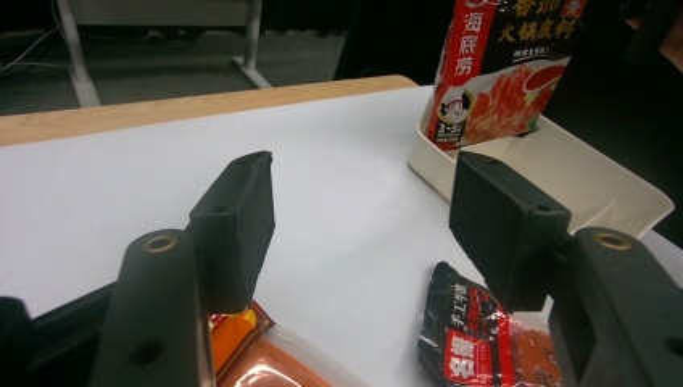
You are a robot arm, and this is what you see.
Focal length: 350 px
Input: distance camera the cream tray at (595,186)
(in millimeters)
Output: Approximately 386 millimeters.
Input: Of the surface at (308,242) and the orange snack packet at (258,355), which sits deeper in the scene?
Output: Farther: the surface at (308,242)
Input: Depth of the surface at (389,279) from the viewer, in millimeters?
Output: 298 millimeters, roughly.
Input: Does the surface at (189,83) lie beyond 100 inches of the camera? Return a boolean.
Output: false
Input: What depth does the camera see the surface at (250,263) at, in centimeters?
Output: About 8.2 centimeters from the camera.
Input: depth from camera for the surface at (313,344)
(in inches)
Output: Its depth is about 9.5 inches.
